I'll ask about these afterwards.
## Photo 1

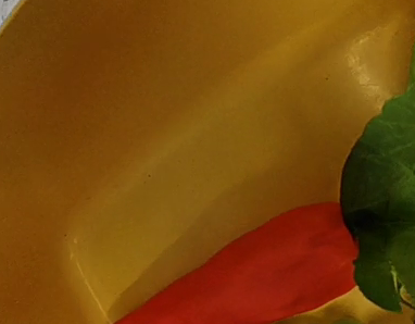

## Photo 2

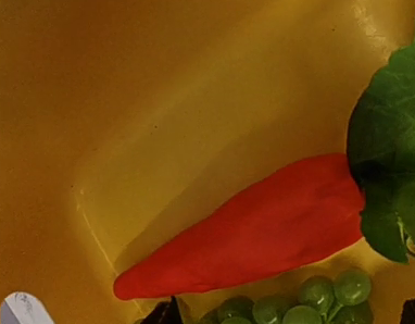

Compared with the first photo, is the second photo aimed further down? yes
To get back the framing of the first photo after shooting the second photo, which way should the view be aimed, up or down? up
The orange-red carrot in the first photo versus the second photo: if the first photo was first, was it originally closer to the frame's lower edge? yes
